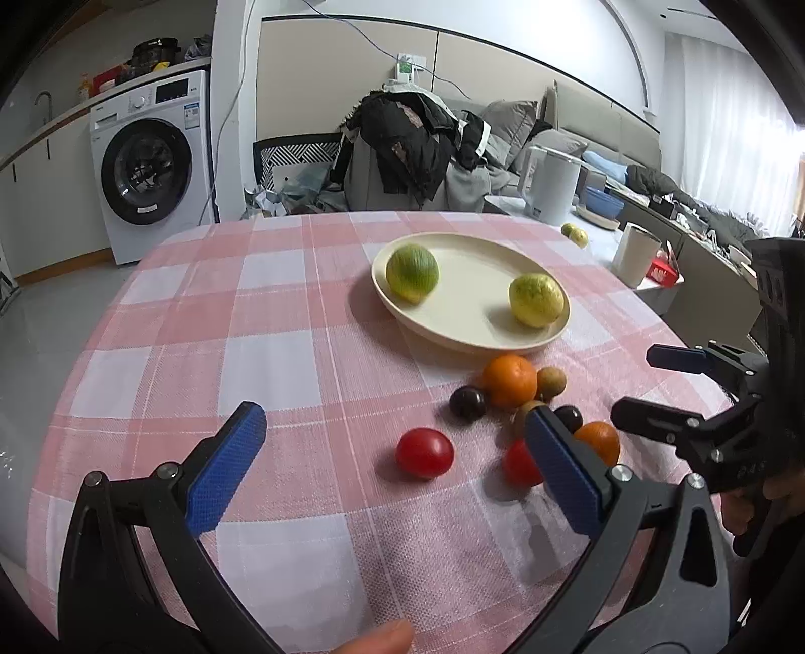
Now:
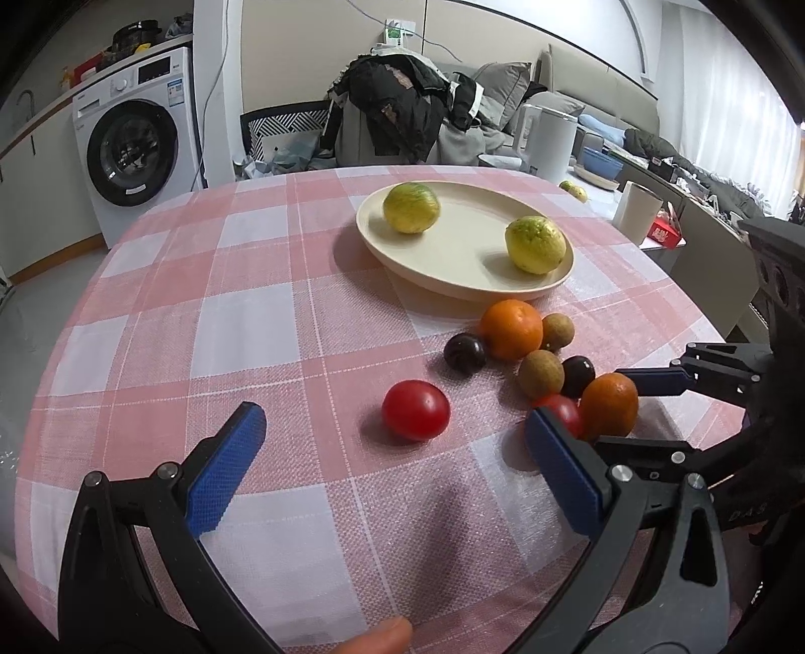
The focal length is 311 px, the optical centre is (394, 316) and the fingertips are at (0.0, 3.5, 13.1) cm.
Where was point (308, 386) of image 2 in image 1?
[329, 428]
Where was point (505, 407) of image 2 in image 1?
[502, 450]
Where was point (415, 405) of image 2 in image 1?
[424, 448]
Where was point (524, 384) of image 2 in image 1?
[518, 431]
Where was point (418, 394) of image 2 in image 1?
[427, 439]
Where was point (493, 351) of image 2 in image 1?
[492, 401]
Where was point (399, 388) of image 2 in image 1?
[410, 434]
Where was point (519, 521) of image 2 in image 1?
[511, 547]
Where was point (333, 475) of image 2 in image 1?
[352, 506]
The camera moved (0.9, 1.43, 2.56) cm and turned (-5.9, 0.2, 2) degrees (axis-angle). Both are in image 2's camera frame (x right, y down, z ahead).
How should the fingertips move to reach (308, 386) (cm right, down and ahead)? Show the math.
Match in image 1: (329, 428)
Lens distortion: small
Without the rotation = (329, 428) rotated by (5.9, -0.2, -2) degrees = (333, 395)
Disparity in x = 333 - 308 = 25 px
Pixels from centre = 333 - 394 = -61 px
Depth = (focal length * move right - pixels from centre * move ahead) / disparity = (311 * 0.9 - (-61) * 2.56) / 25 = (279.9 - (-156.16)) / 25 = 436.06 / 25 = 17.4 cm
Right of the camera ≈ -5.0 cm
Down from the camera ≈ 4.1 cm
From the fingertips = (right, down, depth) - fingertips = (-5.0, 4.1, 17.4) - (0.0, 3.5, 13.1) = (-5.0, 0.6, 4.3) cm
Between the fingers? no
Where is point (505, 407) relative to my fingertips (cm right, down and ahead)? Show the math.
Match in image 1: (502, 450)
Lens distortion: too large to triangulate
Depth by eye ≈ 16.9 cm
Right of the camera ≈ 6.6 cm
Down from the camera ≈ 5.4 cm
From the fingertips = (right, down, depth) - fingertips = (6.6, 5.4, 16.9) - (0.0, 3.5, 13.1) = (6.6, 1.9, 3.8) cm
Between the fingers? no
